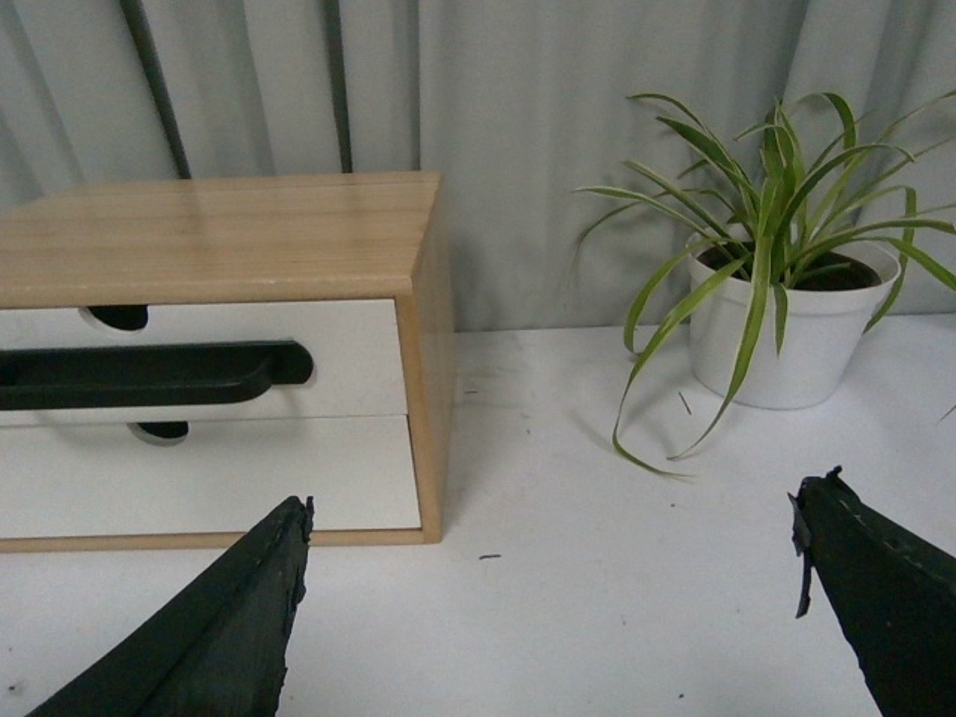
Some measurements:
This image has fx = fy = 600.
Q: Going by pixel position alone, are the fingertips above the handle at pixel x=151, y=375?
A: No.
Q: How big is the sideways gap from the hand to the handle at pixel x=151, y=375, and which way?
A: From here, 18.4 centimeters left.
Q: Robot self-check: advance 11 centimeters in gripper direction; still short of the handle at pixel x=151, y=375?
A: yes
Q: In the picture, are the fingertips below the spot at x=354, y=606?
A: No.
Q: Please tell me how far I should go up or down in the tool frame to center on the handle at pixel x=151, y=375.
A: It's 9.4 centimeters down in the gripper's frame.
